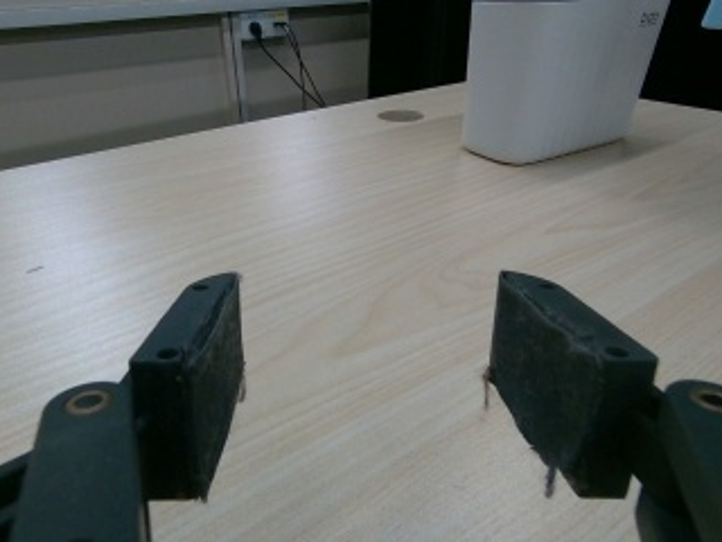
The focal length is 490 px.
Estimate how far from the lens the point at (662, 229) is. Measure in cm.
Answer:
29.1cm
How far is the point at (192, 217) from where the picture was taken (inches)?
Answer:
11.9in
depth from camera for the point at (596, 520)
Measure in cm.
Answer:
13.8cm
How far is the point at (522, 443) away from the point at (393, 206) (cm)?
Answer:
18.7cm
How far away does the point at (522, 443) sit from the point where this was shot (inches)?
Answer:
6.3in
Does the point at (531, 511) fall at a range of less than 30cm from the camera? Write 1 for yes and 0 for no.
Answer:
1
